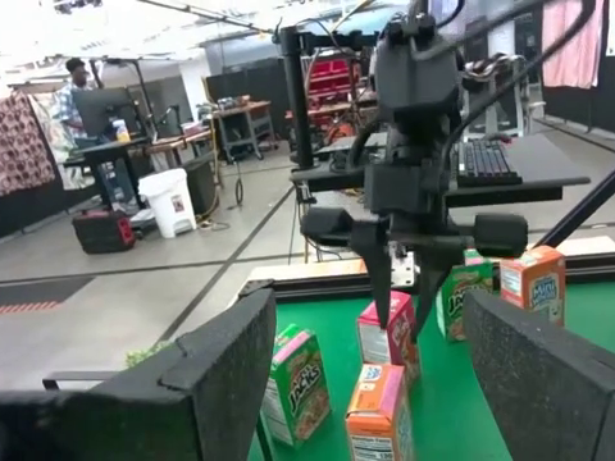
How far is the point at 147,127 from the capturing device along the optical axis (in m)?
4.668

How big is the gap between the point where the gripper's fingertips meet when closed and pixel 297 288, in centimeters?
73.2

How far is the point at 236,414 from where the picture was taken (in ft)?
0.250

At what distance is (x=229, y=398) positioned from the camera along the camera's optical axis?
7.3 centimetres

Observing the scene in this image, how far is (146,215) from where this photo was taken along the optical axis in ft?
14.301

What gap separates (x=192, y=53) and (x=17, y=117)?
7.250 ft

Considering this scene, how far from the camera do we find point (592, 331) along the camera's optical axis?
0.548 metres

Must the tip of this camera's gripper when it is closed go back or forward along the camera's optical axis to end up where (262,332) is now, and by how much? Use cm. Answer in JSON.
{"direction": "back", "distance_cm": 1.8}

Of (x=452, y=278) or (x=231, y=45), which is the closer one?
(x=452, y=278)

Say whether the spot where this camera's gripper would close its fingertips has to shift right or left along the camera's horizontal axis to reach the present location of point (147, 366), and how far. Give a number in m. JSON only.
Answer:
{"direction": "left", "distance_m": 0.042}

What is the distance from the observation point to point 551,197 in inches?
39.66

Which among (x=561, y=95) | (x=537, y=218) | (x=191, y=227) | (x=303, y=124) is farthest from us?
(x=561, y=95)

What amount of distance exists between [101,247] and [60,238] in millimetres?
1157

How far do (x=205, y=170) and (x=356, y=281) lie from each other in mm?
4111

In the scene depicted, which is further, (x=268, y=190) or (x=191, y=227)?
(x=268, y=190)

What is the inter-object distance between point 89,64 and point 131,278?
10.412 feet

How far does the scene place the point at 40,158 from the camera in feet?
17.642

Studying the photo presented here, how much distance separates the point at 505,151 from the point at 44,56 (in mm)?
5579

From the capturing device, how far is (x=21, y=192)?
17.214 feet

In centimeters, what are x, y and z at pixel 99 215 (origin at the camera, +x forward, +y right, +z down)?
(399.4, -194.3, -13.7)

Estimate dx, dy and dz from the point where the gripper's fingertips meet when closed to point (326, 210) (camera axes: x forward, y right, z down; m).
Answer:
(0.258, 0.000, -0.038)

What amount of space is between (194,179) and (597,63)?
14.801ft

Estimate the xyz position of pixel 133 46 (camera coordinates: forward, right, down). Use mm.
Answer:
(5130, -2088, -2219)

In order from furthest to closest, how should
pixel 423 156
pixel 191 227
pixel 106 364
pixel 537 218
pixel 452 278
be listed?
pixel 191 227
pixel 537 218
pixel 106 364
pixel 452 278
pixel 423 156

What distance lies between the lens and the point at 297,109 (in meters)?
1.200

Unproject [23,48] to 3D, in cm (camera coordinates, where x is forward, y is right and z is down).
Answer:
(494.8, -325.1, -209.7)

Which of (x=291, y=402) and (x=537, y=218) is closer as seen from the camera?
(x=291, y=402)
